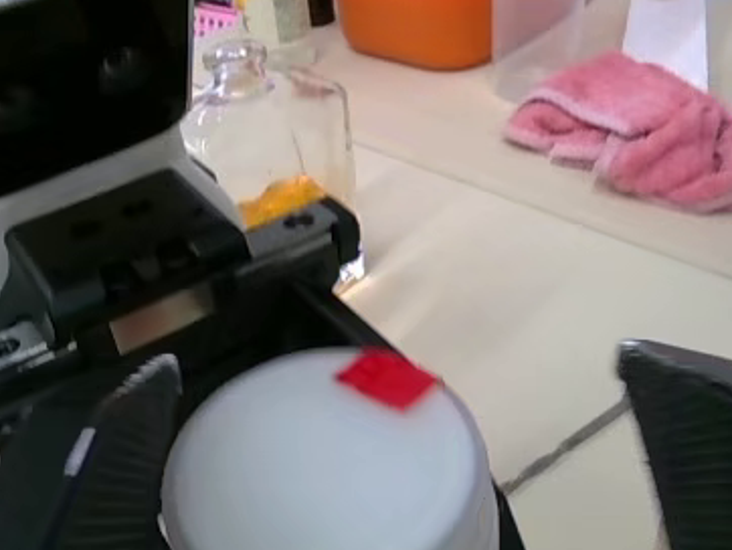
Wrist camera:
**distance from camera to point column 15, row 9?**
98mm

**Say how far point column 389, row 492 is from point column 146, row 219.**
79mm

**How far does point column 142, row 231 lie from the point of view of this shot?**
140mm

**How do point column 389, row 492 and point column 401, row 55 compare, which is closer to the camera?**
point column 389, row 492

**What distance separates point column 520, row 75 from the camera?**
599mm

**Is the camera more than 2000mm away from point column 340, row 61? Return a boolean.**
false

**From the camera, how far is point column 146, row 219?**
143mm

